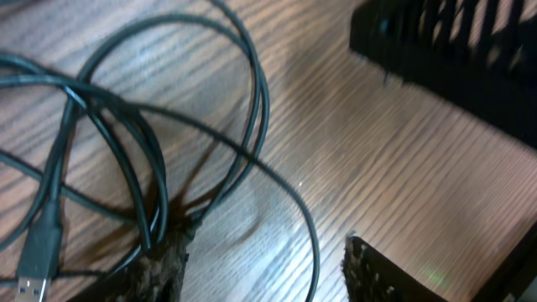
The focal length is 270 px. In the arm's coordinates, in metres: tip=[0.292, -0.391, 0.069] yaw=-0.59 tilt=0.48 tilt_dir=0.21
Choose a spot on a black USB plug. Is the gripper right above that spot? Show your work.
Black USB plug: pixel (39, 256)
Spot straight below the gripper: (225, 193)
Offset right in the image ≈ -0.091 m
Offset up in the image ≈ -0.021 m
Image right, in the arm's axes = (cos(yaw), sin(yaw)) = (cos(-0.59), sin(-0.59)) = (0.831, -0.556)
Image up, in the arm's axes = (-sin(yaw), cos(yaw)) = (0.556, 0.831)
Move = offset right · image right + offset up · image up = -0.091 · (0.831, -0.556) + (-0.021) · (0.556, 0.831) = (-0.087, 0.033) m
Target = tip + move = (0.292, -0.391) + (-0.087, 0.033) = (0.205, -0.358) m
Distance to move = √((-0.087)² + 0.033²) = 0.093 m
Lined up (within 0.02 m)? 0.093 ≥ 0.02, so no
